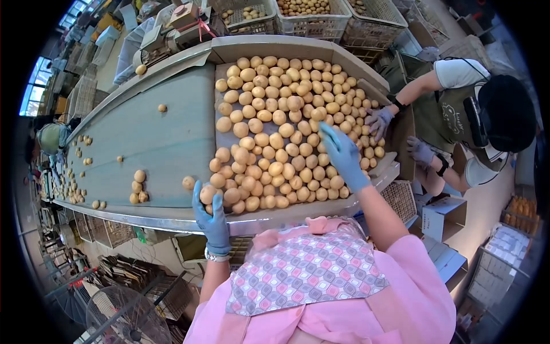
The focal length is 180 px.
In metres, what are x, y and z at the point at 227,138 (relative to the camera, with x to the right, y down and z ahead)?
(-0.162, -0.112, 0.510)

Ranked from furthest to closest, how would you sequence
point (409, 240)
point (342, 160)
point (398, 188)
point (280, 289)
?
point (398, 188) > point (342, 160) > point (409, 240) > point (280, 289)

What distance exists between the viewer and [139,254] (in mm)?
1609

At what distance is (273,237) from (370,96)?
64.0 centimetres

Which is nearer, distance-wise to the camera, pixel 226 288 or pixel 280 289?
pixel 280 289

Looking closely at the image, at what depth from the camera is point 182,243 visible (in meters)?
0.858

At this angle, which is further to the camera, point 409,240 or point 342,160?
point 342,160

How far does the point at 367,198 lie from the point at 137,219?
0.754 meters

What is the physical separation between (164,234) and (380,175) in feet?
4.386

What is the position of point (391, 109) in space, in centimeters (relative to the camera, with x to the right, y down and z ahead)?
(44.3, -26.3, 56.7)

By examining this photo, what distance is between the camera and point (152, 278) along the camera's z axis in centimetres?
135.7

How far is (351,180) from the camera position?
40.9cm

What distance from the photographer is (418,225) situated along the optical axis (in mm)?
1139

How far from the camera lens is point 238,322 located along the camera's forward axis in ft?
0.551

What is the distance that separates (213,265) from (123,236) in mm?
1234

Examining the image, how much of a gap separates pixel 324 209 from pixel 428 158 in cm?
49.0

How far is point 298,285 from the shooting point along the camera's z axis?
213mm

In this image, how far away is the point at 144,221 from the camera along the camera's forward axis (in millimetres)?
468

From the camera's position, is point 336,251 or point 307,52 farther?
point 307,52

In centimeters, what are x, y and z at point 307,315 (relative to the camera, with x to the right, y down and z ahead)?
(3.3, 17.0, 16.3)

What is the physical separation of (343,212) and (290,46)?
56.5cm

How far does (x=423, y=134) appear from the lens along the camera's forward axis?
0.660 metres

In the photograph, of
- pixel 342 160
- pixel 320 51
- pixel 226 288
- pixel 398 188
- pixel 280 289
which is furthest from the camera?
pixel 398 188
